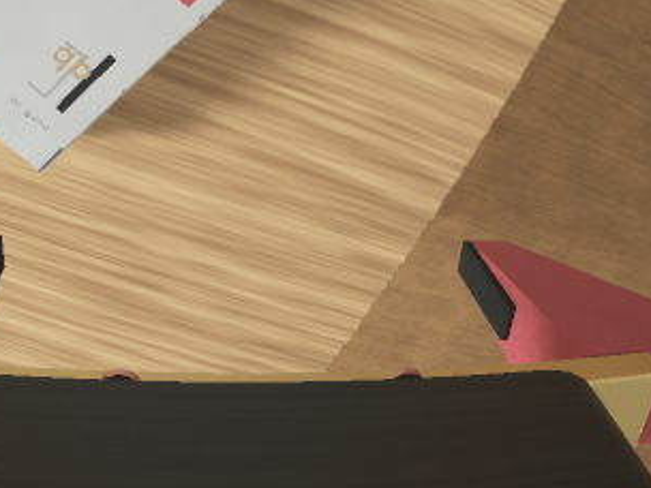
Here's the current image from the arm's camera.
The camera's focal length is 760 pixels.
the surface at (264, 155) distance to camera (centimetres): 29.0
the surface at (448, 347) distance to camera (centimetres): 158.4
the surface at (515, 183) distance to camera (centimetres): 132.7
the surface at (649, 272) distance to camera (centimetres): 150.6
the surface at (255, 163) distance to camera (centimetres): 29.3
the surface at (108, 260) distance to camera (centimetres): 31.8
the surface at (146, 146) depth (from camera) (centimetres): 28.3
